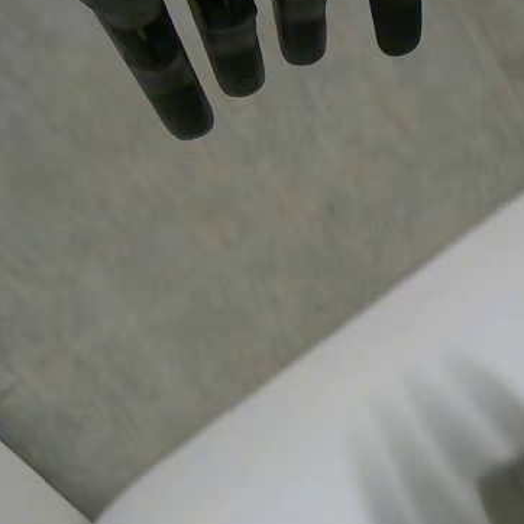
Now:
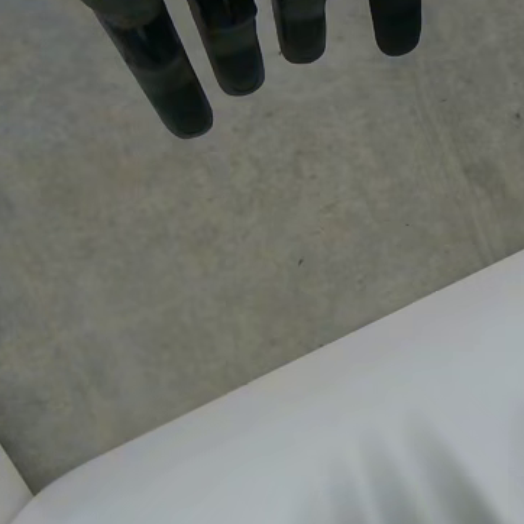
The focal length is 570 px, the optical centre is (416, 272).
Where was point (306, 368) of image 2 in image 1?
[364, 330]
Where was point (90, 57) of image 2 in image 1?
[23, 0]
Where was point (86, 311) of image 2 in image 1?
[99, 312]
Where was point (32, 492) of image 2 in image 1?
[90, 520]
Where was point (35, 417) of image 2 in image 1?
[72, 439]
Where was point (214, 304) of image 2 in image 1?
[244, 276]
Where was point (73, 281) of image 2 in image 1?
[75, 280]
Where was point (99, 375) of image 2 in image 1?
[131, 380]
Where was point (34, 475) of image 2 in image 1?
[86, 501]
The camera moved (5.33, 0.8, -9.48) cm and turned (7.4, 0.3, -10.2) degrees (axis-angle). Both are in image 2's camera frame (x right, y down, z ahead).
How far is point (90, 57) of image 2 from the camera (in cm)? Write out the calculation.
In image 1: (23, 0)
Lens distortion: small
Corrected for the turn = (23, 0) rotated by (-7.4, -0.3, 10.2) degrees = (87, 24)
Parallax in y = 24 - 57 = -33 px
Pixels from centre = 24 - 272 = -248 px
Depth = (focal length · move down - pixels from centre · move ahead) / parallax = (570 · 0.8 - (-248) · (-9.48)) / (-33) = (456 - 2351.04) / (-33) = -1895.04 / (-33) = 57.4 cm
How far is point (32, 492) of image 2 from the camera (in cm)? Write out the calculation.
In image 1: (90, 520)
Lens distortion: too large to triangulate
Estimated depth ≈ 59.5 cm
